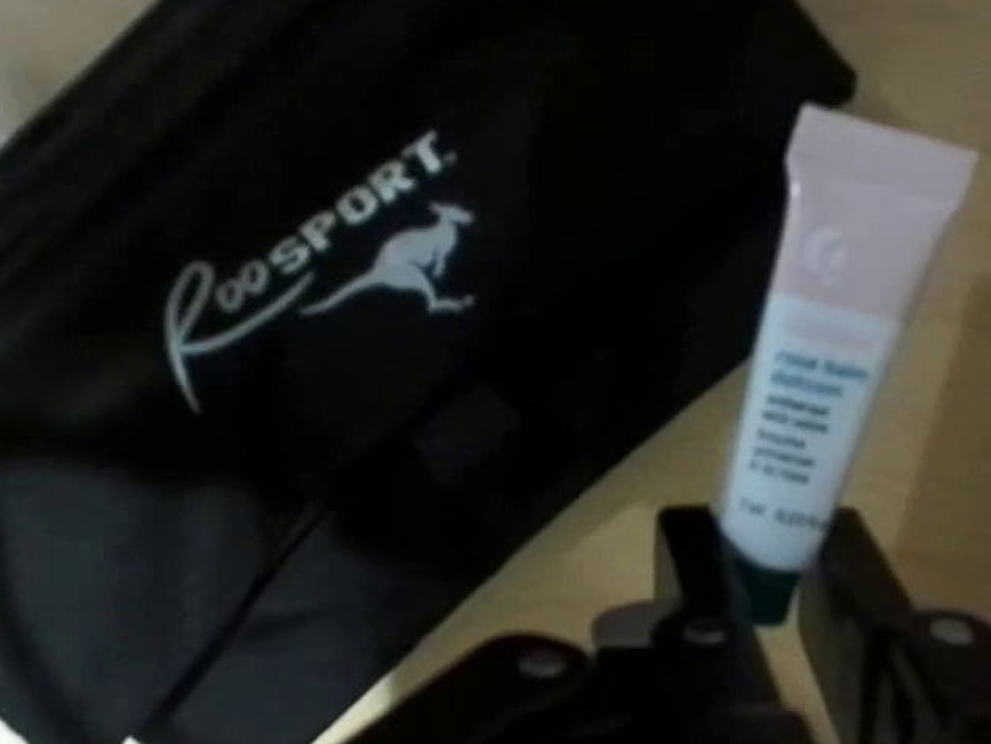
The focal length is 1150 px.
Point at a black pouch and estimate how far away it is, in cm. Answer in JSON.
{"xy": [335, 279], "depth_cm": 17.3}
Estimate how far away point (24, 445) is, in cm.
17.1
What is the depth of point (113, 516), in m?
0.175
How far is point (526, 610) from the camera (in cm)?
21.9
